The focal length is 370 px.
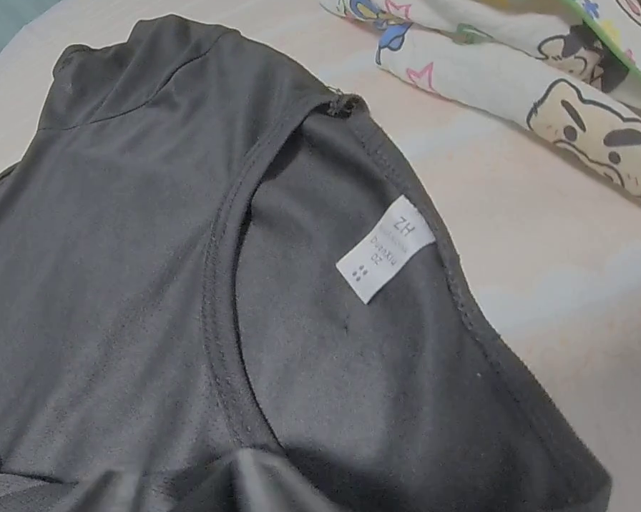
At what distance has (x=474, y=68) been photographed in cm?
14.9

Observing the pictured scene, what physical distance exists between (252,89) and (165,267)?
105 millimetres

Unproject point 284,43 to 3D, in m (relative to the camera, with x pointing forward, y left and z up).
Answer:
(0.232, 0.016, 0.141)

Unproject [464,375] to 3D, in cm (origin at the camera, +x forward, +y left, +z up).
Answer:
(10.6, -4.2, -3.2)

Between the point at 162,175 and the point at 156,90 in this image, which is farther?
the point at 156,90

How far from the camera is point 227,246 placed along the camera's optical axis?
0.143m

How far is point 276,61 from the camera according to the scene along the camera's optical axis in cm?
19.1

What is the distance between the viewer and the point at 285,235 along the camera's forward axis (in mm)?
144

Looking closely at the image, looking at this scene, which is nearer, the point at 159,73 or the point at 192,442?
the point at 192,442

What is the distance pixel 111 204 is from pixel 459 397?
183 mm

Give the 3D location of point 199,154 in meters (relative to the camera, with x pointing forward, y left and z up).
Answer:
(0.178, 0.059, 0.052)

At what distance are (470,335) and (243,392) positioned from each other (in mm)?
71

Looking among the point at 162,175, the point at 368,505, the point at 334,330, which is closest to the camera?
the point at 368,505

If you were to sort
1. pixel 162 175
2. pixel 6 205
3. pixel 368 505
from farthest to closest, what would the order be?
pixel 6 205
pixel 162 175
pixel 368 505

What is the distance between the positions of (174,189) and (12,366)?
4.91 inches

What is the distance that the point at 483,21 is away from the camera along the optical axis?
0.137m

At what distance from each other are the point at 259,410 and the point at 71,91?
29.4 centimetres

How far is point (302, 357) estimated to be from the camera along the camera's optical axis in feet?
0.387

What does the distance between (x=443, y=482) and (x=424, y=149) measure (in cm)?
12.1

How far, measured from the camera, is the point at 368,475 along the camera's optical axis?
0.093m

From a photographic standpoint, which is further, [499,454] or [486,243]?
[486,243]

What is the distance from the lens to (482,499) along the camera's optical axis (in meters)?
0.086

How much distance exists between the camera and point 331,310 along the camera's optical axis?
0.125 metres
